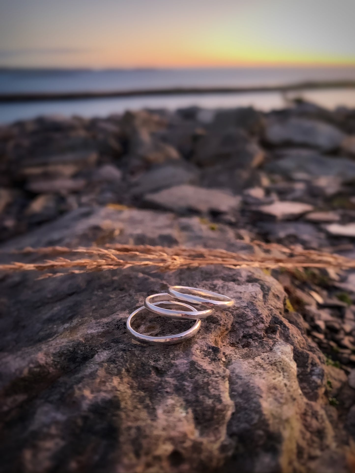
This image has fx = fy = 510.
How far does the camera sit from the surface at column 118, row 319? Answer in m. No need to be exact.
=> 0.16 meters
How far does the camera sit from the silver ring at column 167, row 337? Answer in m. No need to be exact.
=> 0.15 meters
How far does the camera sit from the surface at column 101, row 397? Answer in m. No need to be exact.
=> 0.13 meters
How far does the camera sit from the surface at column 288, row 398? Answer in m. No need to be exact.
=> 0.13 meters
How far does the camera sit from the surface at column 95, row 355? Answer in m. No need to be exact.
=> 0.14 meters
